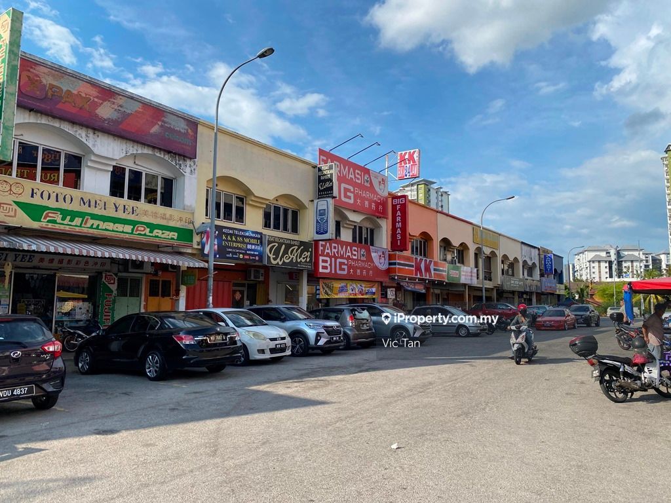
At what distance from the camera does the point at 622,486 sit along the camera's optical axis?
4.86 m

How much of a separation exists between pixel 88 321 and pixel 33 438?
467 inches

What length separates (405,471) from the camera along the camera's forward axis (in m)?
5.16

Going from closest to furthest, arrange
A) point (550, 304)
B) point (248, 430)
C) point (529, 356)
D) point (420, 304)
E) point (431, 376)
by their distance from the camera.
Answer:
point (248, 430), point (431, 376), point (529, 356), point (420, 304), point (550, 304)

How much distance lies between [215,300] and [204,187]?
496 cm

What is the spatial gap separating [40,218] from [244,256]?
7753mm

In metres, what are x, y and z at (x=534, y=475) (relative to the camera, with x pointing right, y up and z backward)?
(1.96, -2.20, -5.10)

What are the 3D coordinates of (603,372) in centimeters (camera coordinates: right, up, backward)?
(460, -207, -888)

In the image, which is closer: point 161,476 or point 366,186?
point 161,476

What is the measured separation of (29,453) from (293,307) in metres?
11.6

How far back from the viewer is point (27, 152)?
15375mm

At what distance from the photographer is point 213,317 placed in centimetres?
1391

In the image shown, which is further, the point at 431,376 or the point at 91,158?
the point at 91,158

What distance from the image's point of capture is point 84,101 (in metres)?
16.2

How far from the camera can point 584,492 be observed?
469 cm

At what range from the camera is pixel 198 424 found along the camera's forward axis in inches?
285

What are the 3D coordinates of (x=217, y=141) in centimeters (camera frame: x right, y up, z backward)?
(-449, 422, -1980)

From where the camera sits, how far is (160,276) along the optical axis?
19672 mm

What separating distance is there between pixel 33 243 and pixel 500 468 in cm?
1323

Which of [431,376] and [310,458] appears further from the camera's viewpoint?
[431,376]

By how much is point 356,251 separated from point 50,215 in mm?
15658

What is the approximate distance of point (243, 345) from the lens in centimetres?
1373

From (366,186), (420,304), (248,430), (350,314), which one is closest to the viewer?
(248,430)
